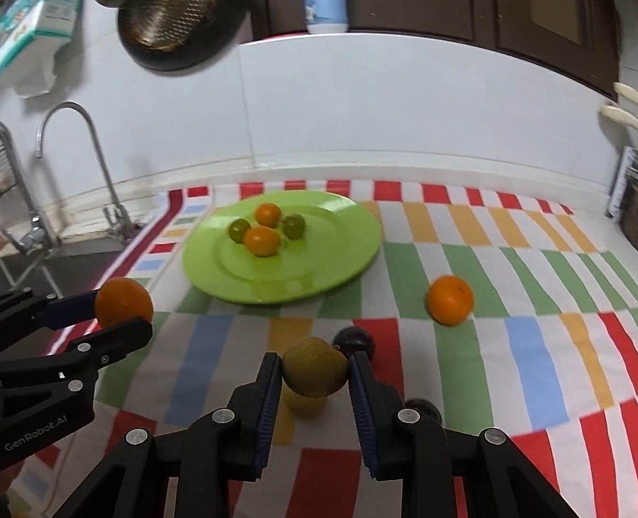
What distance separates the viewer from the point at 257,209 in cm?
35.3

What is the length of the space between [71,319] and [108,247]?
14.04 inches

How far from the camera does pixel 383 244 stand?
32.2 cm

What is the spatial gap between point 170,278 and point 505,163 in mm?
521

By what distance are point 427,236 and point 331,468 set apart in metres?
0.27

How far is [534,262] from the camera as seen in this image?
28.2 cm

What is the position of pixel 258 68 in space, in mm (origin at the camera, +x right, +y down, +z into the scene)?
(-84, -276, 352)

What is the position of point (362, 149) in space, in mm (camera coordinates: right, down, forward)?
(66, -167, 421)

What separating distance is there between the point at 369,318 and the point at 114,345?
0.19 metres

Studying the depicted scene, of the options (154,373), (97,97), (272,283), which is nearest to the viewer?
(154,373)

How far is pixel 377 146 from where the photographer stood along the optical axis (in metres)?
0.42

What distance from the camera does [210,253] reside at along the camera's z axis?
12.21 inches

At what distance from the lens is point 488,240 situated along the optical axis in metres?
0.32

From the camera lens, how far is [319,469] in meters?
0.14

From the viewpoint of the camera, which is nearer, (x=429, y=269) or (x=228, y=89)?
(x=429, y=269)

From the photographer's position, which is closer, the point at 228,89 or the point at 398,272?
the point at 398,272

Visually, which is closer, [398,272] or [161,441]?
[161,441]

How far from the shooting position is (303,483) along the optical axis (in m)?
0.13

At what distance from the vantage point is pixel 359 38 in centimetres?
31.7

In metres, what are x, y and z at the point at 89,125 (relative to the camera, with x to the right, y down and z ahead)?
(-0.334, -0.206, 0.299)

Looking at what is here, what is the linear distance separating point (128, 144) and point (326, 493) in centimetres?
57.0

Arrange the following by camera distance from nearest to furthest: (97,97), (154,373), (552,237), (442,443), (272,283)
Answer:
(442,443) → (154,373) → (272,283) → (552,237) → (97,97)

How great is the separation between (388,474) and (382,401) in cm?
2.5
